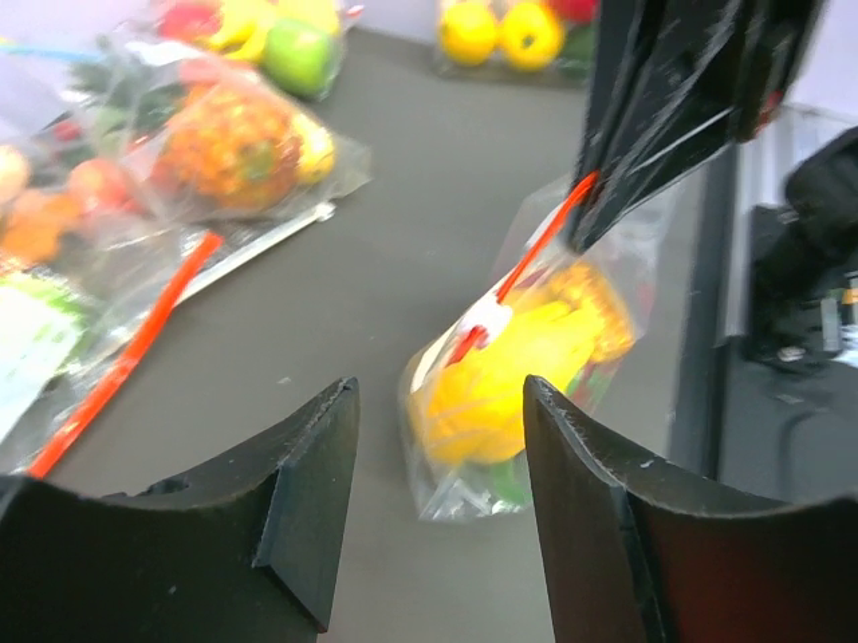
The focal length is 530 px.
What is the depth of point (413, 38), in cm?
71.1
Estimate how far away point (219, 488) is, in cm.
7.3
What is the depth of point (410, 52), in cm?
69.0
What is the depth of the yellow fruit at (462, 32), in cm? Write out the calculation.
Actual size ≈ 7.0 cm
Opposite edges: (439, 32), (496, 32)
Size in the image = 496 - 439 = 57 px
Distance from the camera = focal length × actual size / size in the image = 530 × 7.0 / 57 = 65.1 cm
